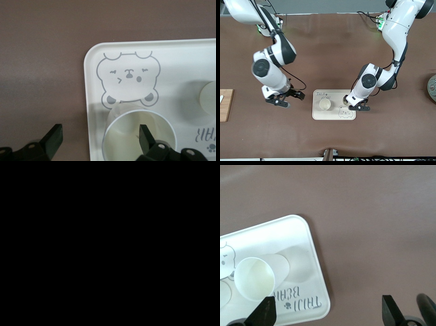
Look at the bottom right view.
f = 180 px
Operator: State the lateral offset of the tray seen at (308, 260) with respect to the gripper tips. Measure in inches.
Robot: left 2.1
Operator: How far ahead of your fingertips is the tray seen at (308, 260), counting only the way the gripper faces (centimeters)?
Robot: 20.7
